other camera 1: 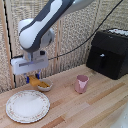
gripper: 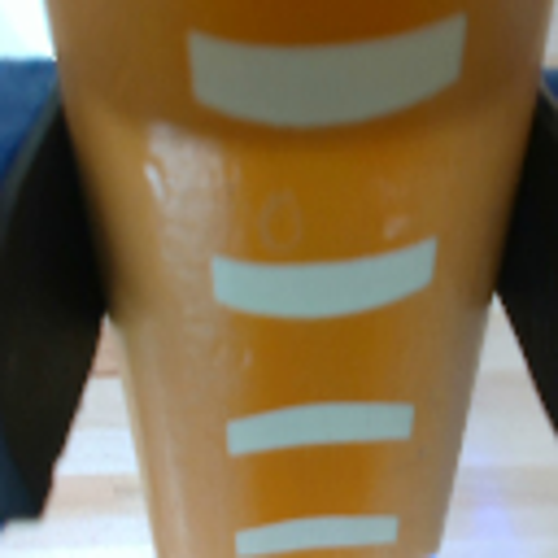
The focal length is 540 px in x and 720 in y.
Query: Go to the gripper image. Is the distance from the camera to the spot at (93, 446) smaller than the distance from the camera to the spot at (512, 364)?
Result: Nope.
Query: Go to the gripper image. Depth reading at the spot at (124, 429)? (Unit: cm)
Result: Roughly 36.1 cm.
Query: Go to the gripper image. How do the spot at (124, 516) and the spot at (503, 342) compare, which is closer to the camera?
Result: The spot at (503, 342).
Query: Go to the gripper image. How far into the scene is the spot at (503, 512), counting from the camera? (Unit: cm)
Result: Roughly 41.0 cm.
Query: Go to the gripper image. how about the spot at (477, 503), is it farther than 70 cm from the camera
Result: Nope.
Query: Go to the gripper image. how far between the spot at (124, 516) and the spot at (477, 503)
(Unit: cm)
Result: Roughly 26.8 cm.
